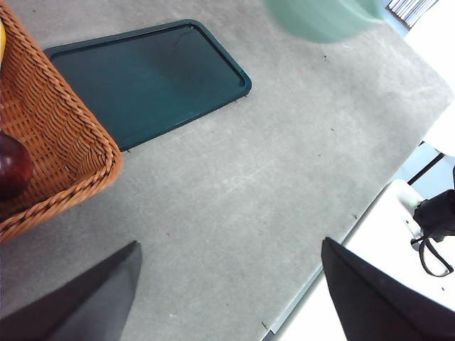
Q1. Should someone behind the camera, looking the same way, grab the dark tray near x=147, y=81 with their left or right hand if they want to reach across their body?
A1. right

Q2. Pushing the red apple near x=16, y=167 leftward: does that bring it nearer the image centre?
A2. no

